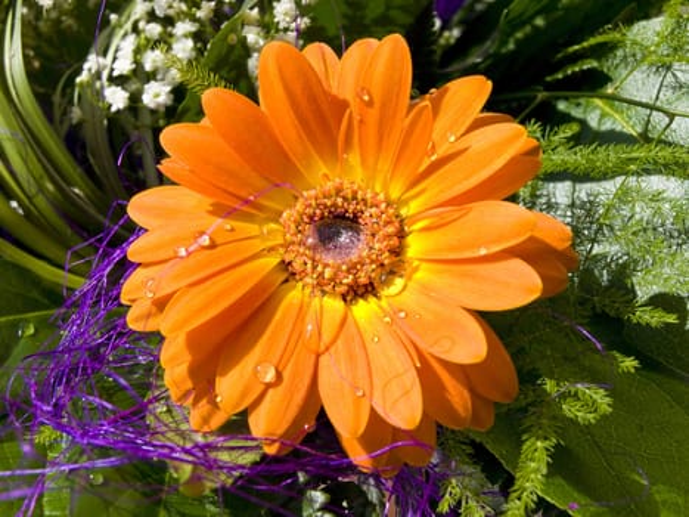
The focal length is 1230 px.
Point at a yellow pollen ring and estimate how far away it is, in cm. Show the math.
Pixel: (343, 240)
Endpoints: (284, 228), (402, 250)
Size in the image = √((402 − 284)² + (250 − 228)²) = 120 px
True size ≈ 2.7 cm
Depth = focal length × true size / size in the image = 1230 × 2.7 / 120 = 27.7 cm
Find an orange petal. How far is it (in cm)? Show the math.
Pixel: (382, 104)
Endpoints: (372, 176), (394, 34)
Size in the image = √((394 − 372)² + (176 − 34)²) = 144 px
True size ≈ 3.0 cm
Depth = focal length × true size / size in the image = 1230 × 3.0 / 144 = 25.6 cm
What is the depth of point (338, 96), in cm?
26.3
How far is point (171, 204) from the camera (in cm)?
26.4
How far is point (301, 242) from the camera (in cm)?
28.1
